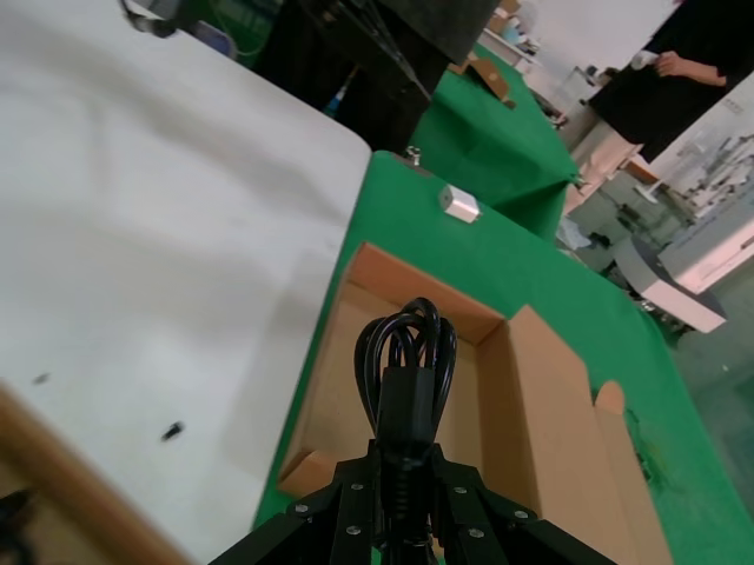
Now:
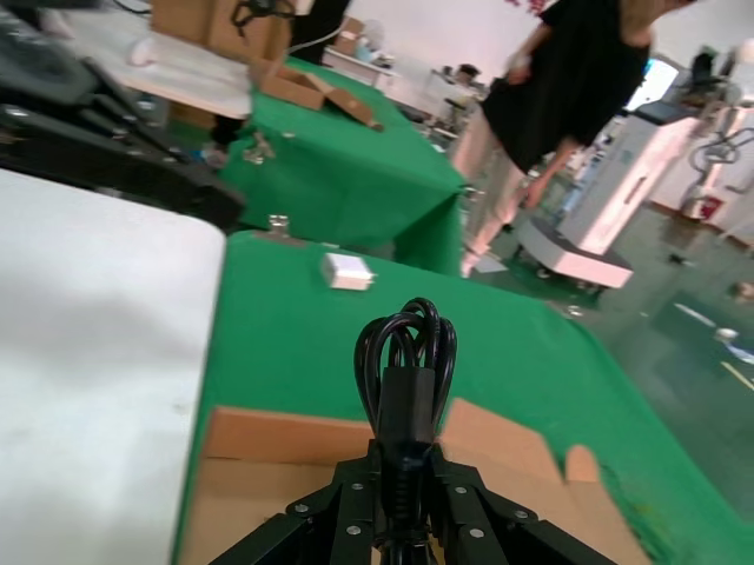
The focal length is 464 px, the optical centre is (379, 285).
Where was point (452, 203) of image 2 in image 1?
[561, 189]
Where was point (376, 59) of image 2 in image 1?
[522, 43]
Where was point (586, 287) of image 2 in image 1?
[670, 323]
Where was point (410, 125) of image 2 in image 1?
[540, 110]
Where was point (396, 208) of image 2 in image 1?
[506, 180]
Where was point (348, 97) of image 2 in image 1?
[490, 69]
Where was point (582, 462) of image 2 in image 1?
[612, 394]
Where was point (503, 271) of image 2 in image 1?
hidden
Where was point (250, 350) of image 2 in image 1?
[380, 230]
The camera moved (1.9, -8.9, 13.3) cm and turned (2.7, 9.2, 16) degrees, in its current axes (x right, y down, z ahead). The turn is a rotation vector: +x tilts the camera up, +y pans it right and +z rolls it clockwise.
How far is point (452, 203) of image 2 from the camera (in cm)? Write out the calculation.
Match in image 1: (561, 189)
Lens distortion: small
With the camera's turn undone = (561, 189) rotated by (-2.7, -9.2, -16) degrees = (451, 181)
Parallax in y = 181 - 203 = -22 px
Pixels from centre = 181 - 285 = -104 px
Depth = (focal length * move down - pixels from centre * move ahead) / parallax = (464 * (-8.9) - (-104) * 13.3) / (-22) = (-4129.6 - (-1383.2)) / (-22) = -2746.4 / (-22) = 124.8 cm
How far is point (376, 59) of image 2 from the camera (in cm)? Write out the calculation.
Match in image 1: (522, 43)
Lens distortion: small
With the camera's turn undone = (522, 43) rotated by (-2.7, -9.2, -16) degrees = (377, 57)
Parallax in y = 57 - 59 = -2 px, too small to triangulate
Estimated depth ~ 418.7 cm
